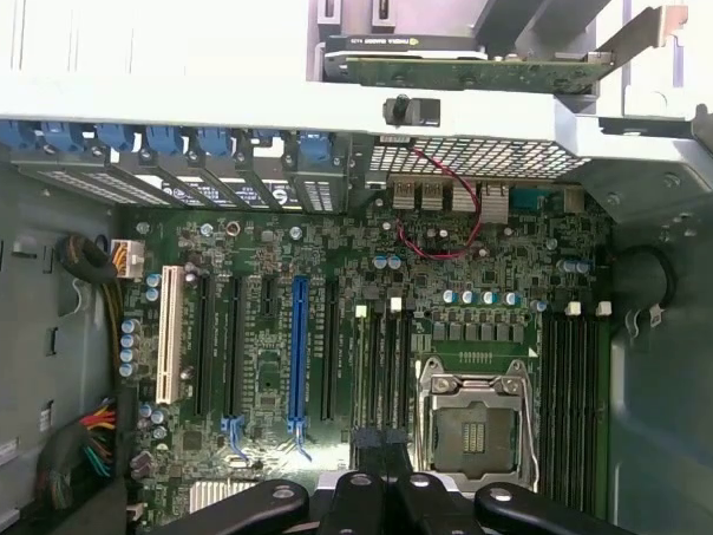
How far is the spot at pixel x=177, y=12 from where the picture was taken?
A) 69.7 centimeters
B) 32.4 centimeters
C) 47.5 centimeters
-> B
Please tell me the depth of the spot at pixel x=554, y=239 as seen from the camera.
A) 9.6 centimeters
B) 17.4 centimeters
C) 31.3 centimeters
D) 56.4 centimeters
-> C
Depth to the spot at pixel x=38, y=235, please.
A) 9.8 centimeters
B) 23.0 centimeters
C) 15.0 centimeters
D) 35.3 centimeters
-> B
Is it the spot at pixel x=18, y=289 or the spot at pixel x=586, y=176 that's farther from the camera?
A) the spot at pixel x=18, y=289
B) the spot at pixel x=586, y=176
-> B
